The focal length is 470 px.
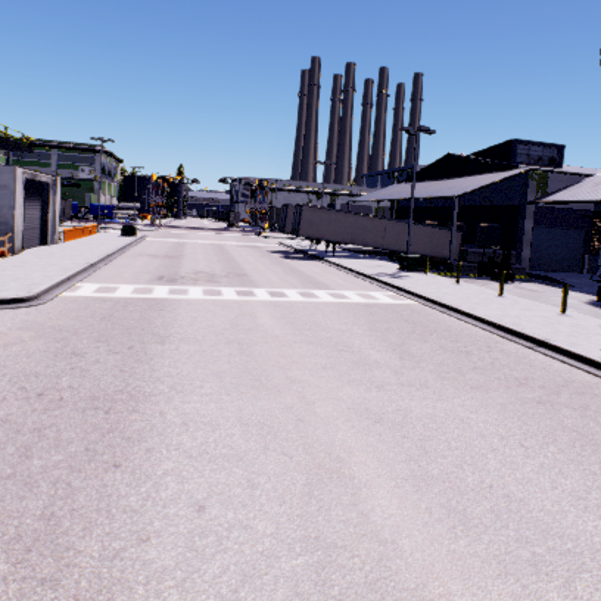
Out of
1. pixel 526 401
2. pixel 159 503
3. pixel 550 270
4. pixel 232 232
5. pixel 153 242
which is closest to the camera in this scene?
pixel 159 503

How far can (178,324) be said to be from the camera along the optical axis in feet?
47.3

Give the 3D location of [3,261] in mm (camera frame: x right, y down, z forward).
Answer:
(-14722, -2052, 23643)

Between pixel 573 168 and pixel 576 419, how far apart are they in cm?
4083

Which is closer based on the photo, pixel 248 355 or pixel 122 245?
pixel 248 355

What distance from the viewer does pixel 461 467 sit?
7160mm

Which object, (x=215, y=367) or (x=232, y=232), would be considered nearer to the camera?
(x=215, y=367)

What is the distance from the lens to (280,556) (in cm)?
520

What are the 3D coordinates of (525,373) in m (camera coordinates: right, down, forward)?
(5.55, 1.74, 11.82)

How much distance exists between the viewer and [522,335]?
1510 cm

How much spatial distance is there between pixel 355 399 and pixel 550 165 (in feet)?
120

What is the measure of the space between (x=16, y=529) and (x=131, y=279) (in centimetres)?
1815

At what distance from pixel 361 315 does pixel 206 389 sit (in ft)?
29.5

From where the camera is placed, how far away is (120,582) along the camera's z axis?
4739 millimetres

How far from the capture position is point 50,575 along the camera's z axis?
478 cm

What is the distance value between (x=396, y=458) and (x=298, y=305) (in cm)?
1162

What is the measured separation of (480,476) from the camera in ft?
22.8

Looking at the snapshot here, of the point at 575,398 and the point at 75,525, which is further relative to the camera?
the point at 575,398

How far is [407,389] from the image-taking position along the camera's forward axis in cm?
1019

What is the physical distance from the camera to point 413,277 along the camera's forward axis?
28339 millimetres

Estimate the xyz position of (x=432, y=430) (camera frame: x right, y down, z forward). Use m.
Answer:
(2.26, 2.17, 8.31)

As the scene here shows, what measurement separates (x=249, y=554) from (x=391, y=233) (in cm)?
3782

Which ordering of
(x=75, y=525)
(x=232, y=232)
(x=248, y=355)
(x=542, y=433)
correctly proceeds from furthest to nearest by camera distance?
(x=232, y=232), (x=248, y=355), (x=542, y=433), (x=75, y=525)
